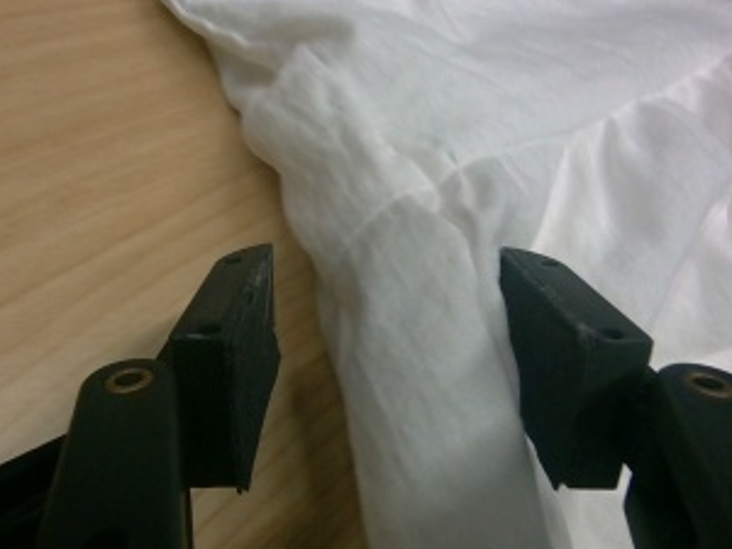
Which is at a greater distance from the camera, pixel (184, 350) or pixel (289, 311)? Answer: pixel (289, 311)
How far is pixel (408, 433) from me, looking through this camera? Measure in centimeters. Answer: 8.7
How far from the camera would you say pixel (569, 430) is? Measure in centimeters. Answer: 8.0
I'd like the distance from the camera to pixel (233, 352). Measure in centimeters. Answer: 7.4
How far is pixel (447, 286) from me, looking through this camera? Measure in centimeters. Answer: 9.7
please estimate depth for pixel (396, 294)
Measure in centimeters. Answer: 9.7
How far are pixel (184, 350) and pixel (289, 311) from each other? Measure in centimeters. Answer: 5.6
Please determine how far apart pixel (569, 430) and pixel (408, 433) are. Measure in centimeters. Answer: 2.4
